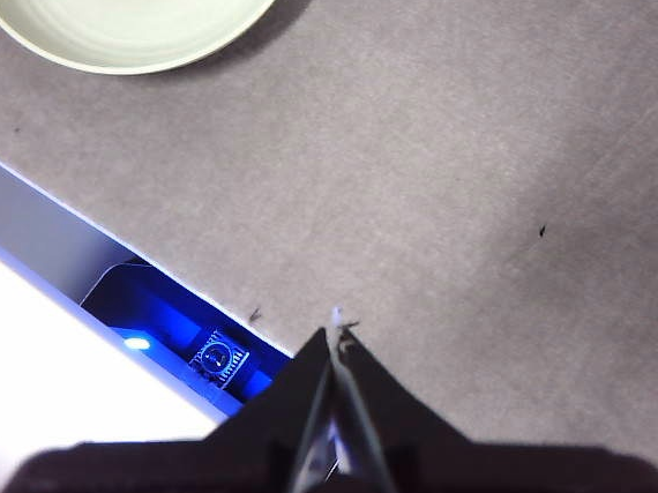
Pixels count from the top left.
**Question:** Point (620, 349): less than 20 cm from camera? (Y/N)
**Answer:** N

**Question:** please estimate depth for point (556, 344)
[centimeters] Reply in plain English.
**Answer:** Maybe 27.6 cm.

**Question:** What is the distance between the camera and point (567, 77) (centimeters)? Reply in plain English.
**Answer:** 29.2 cm, roughly.

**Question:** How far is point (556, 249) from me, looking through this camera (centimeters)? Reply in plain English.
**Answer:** I'd estimate 28.2 cm.

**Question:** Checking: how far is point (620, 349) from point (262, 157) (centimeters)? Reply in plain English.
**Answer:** approx 21.9 cm

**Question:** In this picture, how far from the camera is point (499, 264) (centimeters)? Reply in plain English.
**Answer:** Point (499, 264) sits about 28.2 cm away.

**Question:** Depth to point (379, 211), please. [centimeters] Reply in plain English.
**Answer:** That's 28.8 cm.

